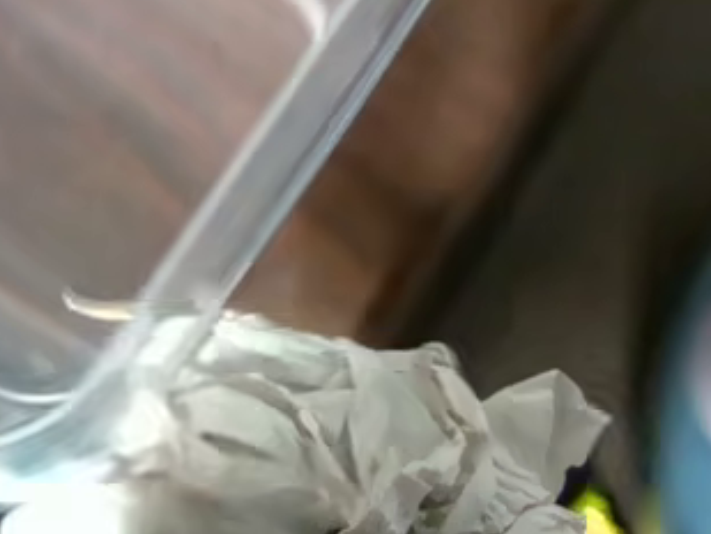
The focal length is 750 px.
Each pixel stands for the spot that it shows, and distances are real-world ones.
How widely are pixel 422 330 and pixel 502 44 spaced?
78mm

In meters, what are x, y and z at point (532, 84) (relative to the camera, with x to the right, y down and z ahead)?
(0.047, -0.048, 0.200)

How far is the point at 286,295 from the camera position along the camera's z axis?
190 millimetres

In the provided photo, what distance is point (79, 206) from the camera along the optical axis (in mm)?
188

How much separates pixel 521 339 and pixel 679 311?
4.4cm

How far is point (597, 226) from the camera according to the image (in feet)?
0.648

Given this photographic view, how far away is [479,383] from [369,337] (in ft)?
0.102

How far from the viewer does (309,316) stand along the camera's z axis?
190 mm

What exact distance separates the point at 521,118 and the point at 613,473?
96 millimetres

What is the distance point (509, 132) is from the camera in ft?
0.650

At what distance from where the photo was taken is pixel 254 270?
0.190 m

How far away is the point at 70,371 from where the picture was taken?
18.4 cm

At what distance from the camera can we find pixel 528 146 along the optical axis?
0.650 feet

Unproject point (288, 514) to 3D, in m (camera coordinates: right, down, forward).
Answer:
(-0.008, 0.029, 0.088)
